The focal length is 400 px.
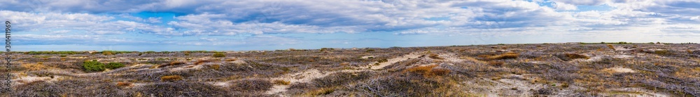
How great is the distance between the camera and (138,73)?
33.3m

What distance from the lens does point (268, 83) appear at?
85.3 ft

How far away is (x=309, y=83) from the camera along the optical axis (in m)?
26.7

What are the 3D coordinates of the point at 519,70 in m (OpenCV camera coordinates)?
(13.55, 1.76, 32.28)

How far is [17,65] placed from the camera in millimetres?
37781

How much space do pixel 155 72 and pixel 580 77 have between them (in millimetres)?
31359

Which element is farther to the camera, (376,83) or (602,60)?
(602,60)

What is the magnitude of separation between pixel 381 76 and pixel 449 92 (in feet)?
19.8

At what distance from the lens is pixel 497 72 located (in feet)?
104

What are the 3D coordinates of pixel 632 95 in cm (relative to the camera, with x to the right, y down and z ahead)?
(1335, 223, 1912)

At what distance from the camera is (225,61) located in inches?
1647

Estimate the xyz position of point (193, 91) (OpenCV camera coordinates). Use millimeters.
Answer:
(-8449, 2325, 21844)

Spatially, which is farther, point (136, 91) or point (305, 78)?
point (305, 78)

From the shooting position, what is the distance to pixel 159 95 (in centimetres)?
2105

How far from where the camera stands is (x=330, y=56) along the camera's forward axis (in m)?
57.3

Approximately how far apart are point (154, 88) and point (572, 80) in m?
24.8

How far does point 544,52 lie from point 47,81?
57111 millimetres

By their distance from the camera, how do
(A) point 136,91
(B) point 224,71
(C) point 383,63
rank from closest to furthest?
(A) point 136,91, (B) point 224,71, (C) point 383,63

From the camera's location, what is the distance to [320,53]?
239 feet

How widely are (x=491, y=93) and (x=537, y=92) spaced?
7.51 feet

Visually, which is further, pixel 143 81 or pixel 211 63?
pixel 211 63

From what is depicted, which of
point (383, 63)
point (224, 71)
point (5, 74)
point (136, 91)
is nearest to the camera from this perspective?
point (136, 91)

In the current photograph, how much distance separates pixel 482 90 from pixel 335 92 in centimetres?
844
